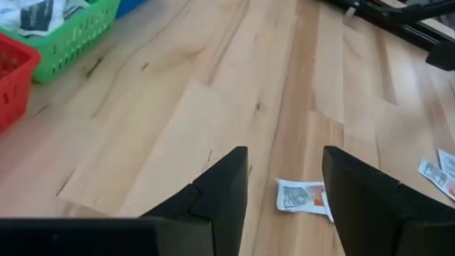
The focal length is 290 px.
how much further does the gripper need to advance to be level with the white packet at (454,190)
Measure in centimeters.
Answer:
19.1 centimeters
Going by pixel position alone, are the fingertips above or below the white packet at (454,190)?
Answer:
above
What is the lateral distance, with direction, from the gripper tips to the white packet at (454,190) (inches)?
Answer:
right: 8.5 inches
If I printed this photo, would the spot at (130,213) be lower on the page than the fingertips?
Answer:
yes
